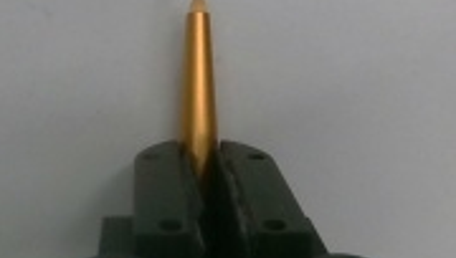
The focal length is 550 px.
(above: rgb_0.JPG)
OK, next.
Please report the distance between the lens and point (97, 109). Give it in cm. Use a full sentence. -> Point (97, 109) appears at a camera distance of 10.9 cm.
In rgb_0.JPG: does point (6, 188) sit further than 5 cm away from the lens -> yes
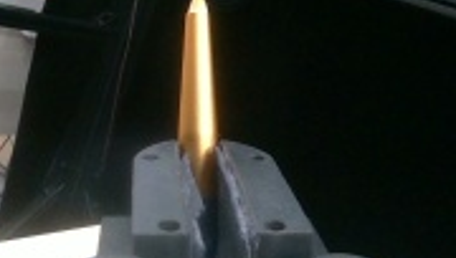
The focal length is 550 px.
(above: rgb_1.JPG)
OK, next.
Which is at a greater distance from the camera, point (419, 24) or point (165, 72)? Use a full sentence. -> Of point (419, 24) and point (165, 72), the camera is farther from point (165, 72).
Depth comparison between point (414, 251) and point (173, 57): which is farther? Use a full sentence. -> Measured from the camera, the farther of point (414, 251) and point (173, 57) is point (173, 57).
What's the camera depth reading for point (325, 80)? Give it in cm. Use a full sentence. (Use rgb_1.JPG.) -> In camera coordinates, point (325, 80) has a depth of 117.7 cm.
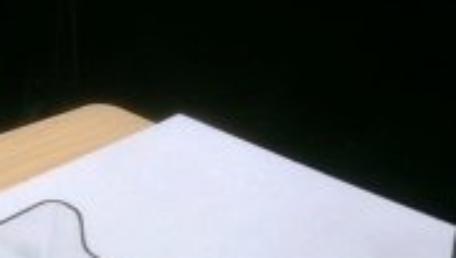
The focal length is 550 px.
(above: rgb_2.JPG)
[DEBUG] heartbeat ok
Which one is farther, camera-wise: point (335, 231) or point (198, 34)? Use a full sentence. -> Checking point (335, 231) against point (198, 34), the farther from the camera turns out to be point (198, 34).
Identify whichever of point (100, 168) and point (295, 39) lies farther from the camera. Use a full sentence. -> Measured from the camera, the farther of point (100, 168) and point (295, 39) is point (295, 39).
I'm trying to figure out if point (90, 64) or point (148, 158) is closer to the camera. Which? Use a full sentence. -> Comparing point (90, 64) and point (148, 158), the smaller distance from the camera belongs to point (148, 158).
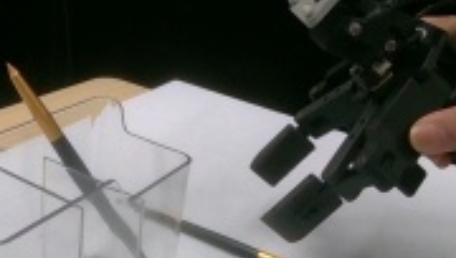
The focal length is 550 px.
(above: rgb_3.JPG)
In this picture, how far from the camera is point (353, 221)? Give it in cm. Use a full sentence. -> The image puts point (353, 221) at a depth of 40.7 cm.
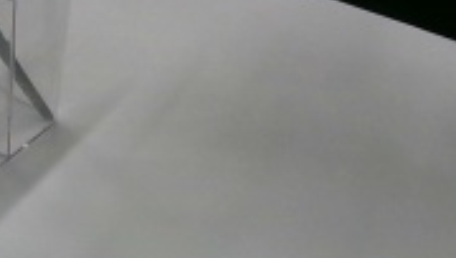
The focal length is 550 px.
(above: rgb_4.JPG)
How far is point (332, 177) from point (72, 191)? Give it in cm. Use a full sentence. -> The direct distance between point (332, 177) and point (72, 191) works out to 13.8 cm.
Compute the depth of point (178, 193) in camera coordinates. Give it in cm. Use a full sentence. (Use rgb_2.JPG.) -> The camera is separated from point (178, 193) by 41.2 cm.
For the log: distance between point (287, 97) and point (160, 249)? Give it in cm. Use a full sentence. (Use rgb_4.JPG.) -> A string stretched from point (287, 97) to point (160, 249) would measure 16.0 cm.
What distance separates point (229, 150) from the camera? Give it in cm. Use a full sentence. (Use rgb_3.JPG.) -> The camera sees point (229, 150) at a depth of 48.6 cm.
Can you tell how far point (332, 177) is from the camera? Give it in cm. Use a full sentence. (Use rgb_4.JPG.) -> Measured from the camera, point (332, 177) is 30.0 cm away.
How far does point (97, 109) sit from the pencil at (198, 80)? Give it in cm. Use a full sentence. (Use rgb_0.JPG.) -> Point (97, 109) lies at a distance from the pencil at (198, 80) of about 2.1 cm.
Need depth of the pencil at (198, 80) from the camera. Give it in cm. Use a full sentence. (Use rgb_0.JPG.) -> The z-distance from the camera to the pencil at (198, 80) is 10.6 cm.
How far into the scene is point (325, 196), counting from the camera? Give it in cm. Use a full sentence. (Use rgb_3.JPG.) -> From where the picture was taken, point (325, 196) is about 30.2 cm away.
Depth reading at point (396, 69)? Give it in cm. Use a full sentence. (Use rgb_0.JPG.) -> Point (396, 69) lies at roughly 13.3 cm from the camera.
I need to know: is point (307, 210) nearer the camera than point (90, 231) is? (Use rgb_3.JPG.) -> no
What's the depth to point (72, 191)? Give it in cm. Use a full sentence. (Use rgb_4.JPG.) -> Along the camera's viewing axis, point (72, 191) is 23.9 cm out.
